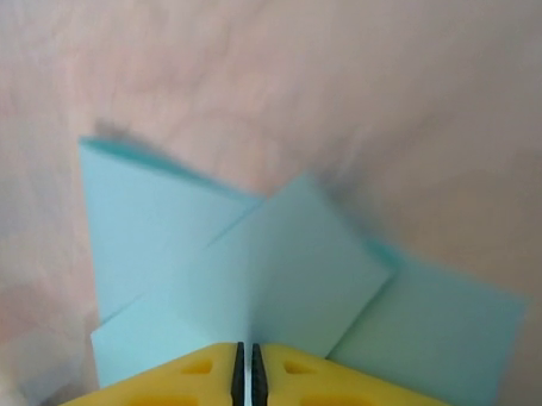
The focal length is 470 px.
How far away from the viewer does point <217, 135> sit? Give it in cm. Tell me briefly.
The camera sees point <217, 135> at a depth of 8.4 cm.
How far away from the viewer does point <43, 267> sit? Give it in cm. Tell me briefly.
The camera sees point <43, 267> at a depth of 15.2 cm.
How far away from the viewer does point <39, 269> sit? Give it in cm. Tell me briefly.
The camera sees point <39, 269> at a depth of 15.5 cm.
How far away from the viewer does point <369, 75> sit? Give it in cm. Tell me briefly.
The camera sees point <369, 75> at a depth of 6.3 cm.
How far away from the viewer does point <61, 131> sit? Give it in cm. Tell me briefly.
The camera sees point <61, 131> at a depth of 11.8 cm.
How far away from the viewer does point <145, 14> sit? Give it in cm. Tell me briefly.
The camera sees point <145, 14> at a depth of 8.6 cm.
